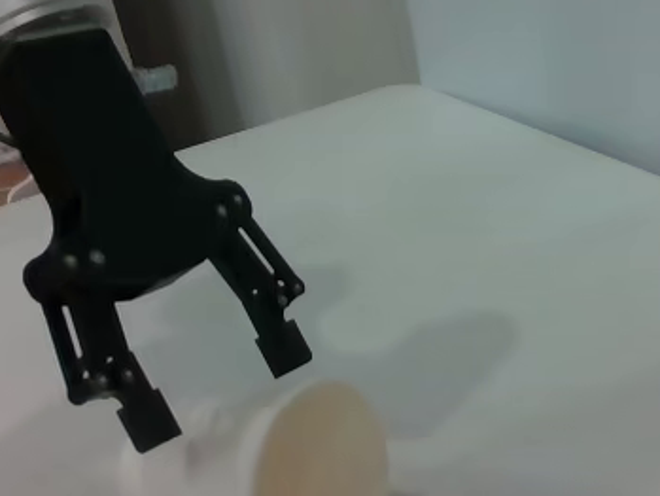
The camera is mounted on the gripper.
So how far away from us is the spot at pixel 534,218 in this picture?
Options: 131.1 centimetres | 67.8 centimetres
67.8 centimetres
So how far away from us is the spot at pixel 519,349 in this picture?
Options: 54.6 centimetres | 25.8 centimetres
54.6 centimetres
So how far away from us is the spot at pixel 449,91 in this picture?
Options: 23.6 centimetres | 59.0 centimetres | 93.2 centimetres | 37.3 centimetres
93.2 centimetres
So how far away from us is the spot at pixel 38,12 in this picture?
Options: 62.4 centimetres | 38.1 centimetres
38.1 centimetres
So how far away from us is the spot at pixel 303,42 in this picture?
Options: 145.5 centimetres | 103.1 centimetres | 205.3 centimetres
145.5 centimetres
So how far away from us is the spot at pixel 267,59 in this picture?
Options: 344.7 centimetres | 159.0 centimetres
159.0 centimetres
